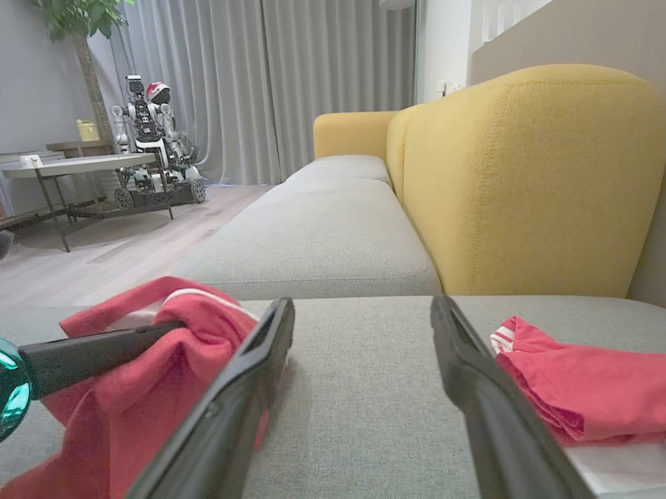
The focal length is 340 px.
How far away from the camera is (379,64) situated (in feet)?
11.161

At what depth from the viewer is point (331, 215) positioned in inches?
35.77

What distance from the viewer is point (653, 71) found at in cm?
53.4

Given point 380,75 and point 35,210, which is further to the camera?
point 380,75

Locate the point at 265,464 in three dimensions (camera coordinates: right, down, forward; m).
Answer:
(-0.046, 0.147, 0.226)

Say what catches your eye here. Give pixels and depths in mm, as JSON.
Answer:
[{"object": "low table", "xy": [73, 165], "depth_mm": 1911}]

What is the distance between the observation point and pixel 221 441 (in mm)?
64

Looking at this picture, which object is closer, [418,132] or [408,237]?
[408,237]

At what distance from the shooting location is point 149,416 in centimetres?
19.1

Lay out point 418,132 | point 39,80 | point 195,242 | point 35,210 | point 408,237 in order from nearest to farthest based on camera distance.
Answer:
point 408,237 < point 418,132 < point 195,242 < point 35,210 < point 39,80

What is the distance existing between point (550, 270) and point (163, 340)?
56.8 cm

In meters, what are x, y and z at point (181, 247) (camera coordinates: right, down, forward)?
(-0.819, -0.005, 1.926)

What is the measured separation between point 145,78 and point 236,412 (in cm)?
439.4

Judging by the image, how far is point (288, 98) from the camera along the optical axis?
3.582 m

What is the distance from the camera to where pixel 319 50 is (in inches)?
134.41

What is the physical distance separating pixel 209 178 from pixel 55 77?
1468 millimetres

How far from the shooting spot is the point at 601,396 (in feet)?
0.669

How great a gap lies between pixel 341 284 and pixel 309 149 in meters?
3.289
